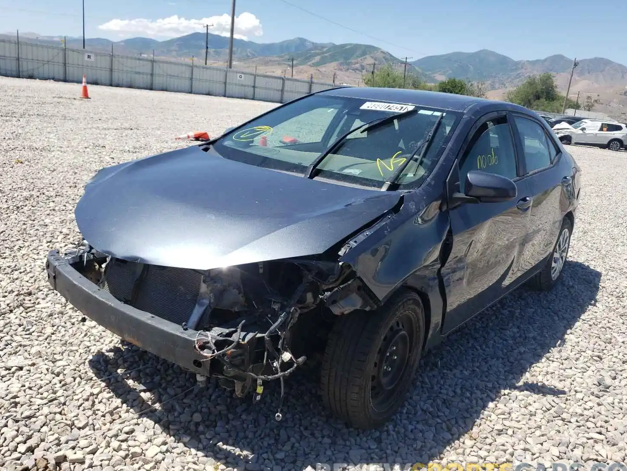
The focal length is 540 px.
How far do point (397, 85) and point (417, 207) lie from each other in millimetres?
67472

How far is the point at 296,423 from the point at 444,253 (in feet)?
4.17

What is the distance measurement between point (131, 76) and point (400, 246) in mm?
39954

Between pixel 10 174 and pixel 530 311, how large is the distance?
6.71 meters

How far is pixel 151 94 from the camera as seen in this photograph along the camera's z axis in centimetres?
3233

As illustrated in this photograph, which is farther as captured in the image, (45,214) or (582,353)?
(45,214)

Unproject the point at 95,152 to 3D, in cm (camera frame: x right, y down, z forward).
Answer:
(-383, -145, 965)

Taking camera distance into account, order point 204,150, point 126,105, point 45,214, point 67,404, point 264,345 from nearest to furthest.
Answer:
point 264,345, point 67,404, point 204,150, point 45,214, point 126,105

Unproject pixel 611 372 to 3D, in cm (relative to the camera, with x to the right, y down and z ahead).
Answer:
(221, 102, 397)

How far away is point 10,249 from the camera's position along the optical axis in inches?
193

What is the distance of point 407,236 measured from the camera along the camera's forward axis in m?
2.84

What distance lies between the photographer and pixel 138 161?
3.73m

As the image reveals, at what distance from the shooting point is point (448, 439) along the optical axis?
3.03 m

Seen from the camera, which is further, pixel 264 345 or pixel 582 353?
pixel 582 353

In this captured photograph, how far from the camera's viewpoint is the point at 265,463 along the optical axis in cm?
268

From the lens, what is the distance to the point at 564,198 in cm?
505

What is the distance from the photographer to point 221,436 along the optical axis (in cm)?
283

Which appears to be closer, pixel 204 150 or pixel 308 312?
pixel 308 312

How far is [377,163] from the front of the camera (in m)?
3.39

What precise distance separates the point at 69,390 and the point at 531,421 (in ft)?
8.88

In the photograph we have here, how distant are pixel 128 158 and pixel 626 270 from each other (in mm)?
7723

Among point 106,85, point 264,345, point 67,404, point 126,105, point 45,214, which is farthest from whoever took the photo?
point 106,85

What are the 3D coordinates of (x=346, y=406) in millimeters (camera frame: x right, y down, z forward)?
(173, 887, 2814)
